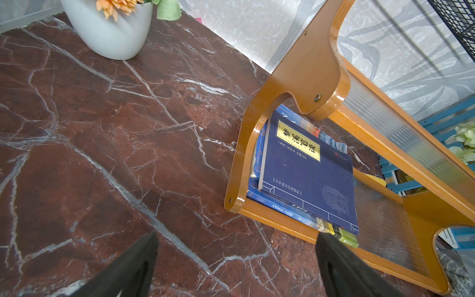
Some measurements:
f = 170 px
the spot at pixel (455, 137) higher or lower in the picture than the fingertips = higher
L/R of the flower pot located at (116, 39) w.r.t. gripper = left
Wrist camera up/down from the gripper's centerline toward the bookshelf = up
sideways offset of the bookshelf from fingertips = right 2.7 in
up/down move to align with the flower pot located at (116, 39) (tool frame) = up 4.2 in
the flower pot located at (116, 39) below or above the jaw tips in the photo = above
